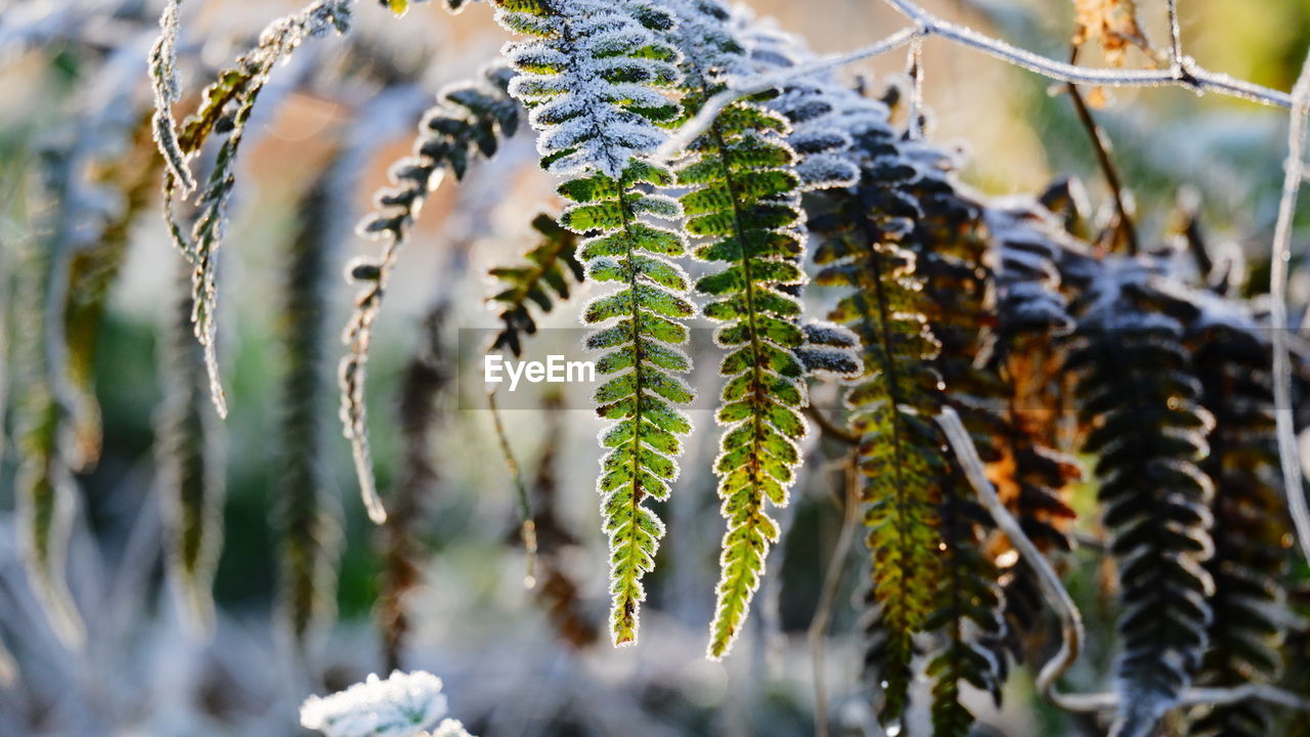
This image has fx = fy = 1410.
Operator: Tell me how far into the scene the fern frond located at (x=904, y=429) sits, measured from the camera. Use mm. Answer in JSON.
Robot: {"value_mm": 333}
Operator: Measure how far the fern leaflet located at (x=393, y=220) and the fern midrib located at (x=753, y=334) are from each other. Use mm. Answer in JSON.
Robot: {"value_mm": 98}
Operator: I need to know which of the spot at (x=1126, y=407) and the bare branch located at (x=771, y=83) is farther from the camera. Answer in JSON.
Robot: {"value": "spot at (x=1126, y=407)"}
Operator: How far back from the lens is the spot at (x=729, y=161) in mm? Answer in JSON.
Robot: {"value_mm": 314}
Operator: Hey, which is nearer the camera, the fern midrib located at (x=753, y=334) or the fern stem located at (x=519, y=492)? Answer in JSON.
Robot: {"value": "fern midrib"}
Operator: The spot at (x=93, y=240) and the fern leaflet located at (x=393, y=220): which of them is farther from the lens? Answer in JSON.
Robot: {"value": "spot at (x=93, y=240)"}
